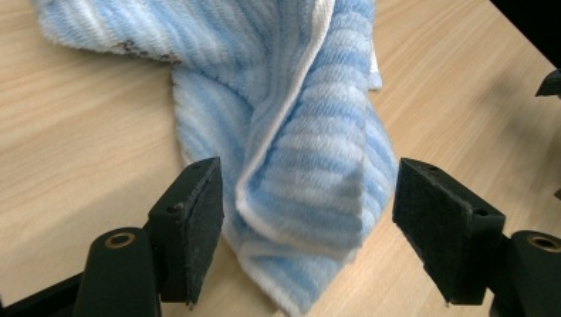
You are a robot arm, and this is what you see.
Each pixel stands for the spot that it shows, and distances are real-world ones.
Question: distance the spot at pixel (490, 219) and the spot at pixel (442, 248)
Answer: About 1.5 cm, straight-line.

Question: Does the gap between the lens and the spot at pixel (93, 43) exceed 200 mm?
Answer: No

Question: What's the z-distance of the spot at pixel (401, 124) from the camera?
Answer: I'd say 21.1 cm.

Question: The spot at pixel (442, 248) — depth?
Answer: It's 7.7 cm away.

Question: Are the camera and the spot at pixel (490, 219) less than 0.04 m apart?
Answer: No

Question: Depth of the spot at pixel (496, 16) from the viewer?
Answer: 32.0 cm, roughly.

